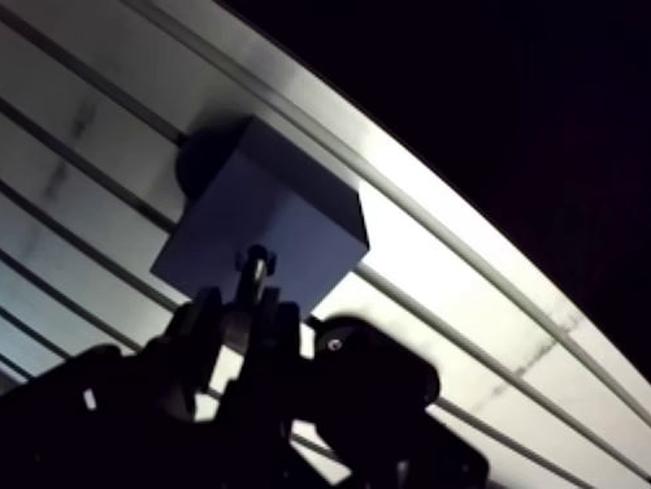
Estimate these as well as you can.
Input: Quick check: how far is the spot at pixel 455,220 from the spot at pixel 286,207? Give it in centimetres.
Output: 12.3 cm
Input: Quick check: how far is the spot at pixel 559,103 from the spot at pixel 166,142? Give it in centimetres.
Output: 113.8 cm
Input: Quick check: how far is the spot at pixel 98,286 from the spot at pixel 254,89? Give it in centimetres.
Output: 16.9 cm
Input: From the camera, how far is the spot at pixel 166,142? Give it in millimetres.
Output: 270 mm
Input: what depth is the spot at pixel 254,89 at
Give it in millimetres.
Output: 264 mm
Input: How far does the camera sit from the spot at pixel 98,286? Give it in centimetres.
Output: 31.2 cm
